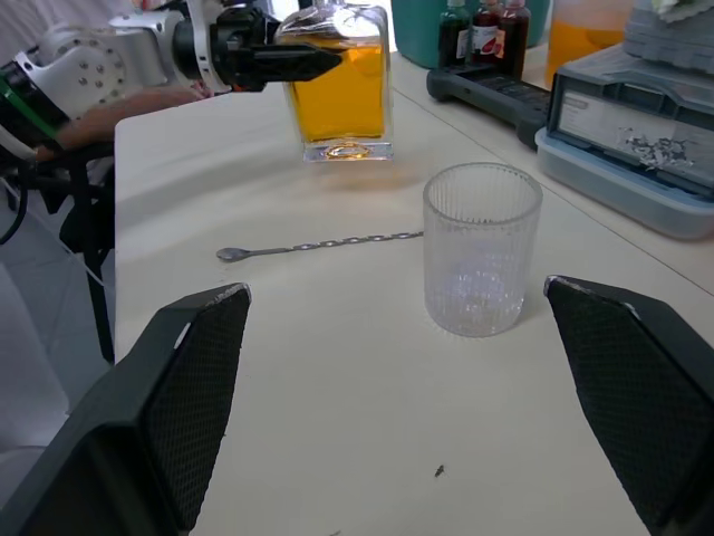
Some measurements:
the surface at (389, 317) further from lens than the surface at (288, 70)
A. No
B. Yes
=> A
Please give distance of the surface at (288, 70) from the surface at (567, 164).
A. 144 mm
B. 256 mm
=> B
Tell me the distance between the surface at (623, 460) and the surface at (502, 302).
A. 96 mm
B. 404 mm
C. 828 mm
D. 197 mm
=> D
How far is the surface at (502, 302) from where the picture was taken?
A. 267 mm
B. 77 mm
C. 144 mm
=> A
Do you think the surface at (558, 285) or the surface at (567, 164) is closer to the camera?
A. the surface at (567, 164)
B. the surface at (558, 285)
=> B
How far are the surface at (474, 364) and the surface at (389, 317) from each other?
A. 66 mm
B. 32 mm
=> A
